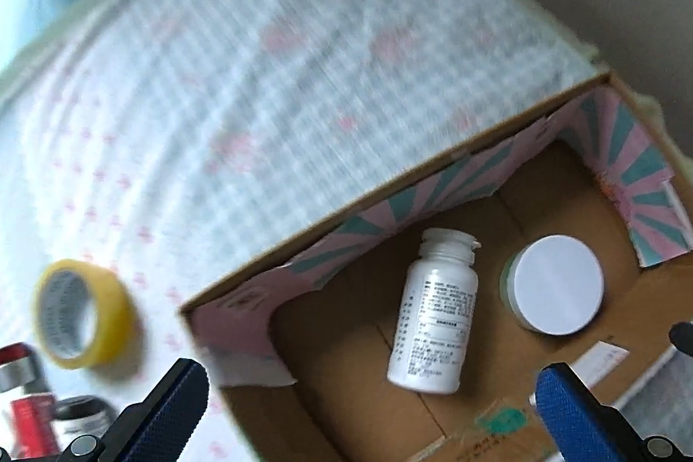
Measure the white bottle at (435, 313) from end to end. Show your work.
Actual span ≈ 10.6 cm
Opposite edges: (420, 391), (453, 230)
Span in the image = sqrt((453 - 420)^2 + (391 - 230)^2) = 164 px
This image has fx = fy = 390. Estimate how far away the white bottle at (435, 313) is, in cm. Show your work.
Distance from the camera = focal length * actual span / span in the image = 390 * 10.6 / 164 = 25.2 cm
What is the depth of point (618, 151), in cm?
24.4
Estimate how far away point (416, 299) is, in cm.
24.7
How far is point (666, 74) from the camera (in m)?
0.385
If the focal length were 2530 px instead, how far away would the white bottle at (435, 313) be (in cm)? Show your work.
Distance from the camera = focal length * actual span / span in the image = 2530 * 10.6 / 164 = 163.5 cm
